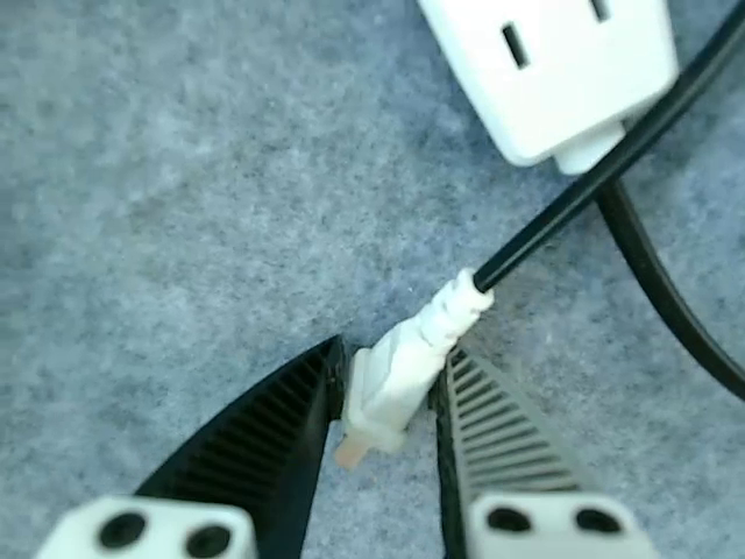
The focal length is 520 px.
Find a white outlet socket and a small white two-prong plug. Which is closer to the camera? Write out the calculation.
White outlet socket: at (560, 70), depth: about 7.9 cm
Small white two-prong plug: at (402, 366), depth: about 10.6 cm
Depths: 7.9 < 10.6
Closer: white outlet socket
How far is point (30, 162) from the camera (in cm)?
10.6
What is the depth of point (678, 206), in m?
0.106
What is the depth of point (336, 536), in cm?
14.9
